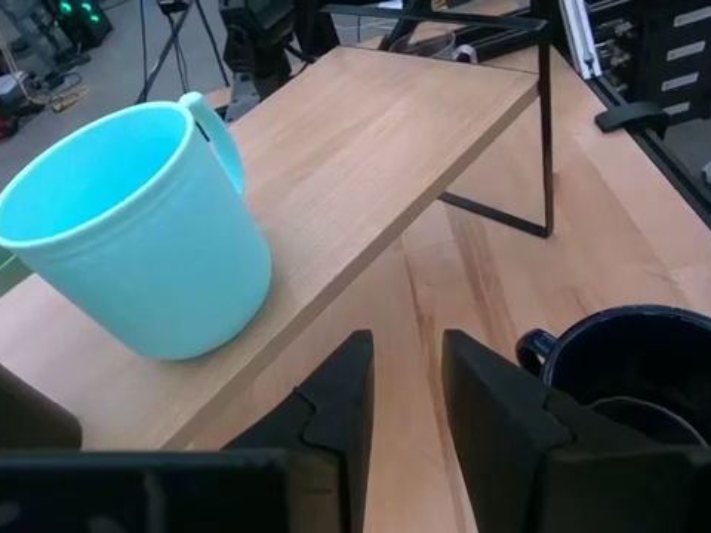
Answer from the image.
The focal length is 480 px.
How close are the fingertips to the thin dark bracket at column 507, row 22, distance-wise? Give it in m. Roughly 0.253 m.
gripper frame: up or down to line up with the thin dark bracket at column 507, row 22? Up.
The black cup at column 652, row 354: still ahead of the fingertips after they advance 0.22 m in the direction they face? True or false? False.
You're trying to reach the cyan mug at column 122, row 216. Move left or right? Left.
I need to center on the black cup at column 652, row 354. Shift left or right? Right.
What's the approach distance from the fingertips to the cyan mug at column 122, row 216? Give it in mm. Roughly 58 mm.
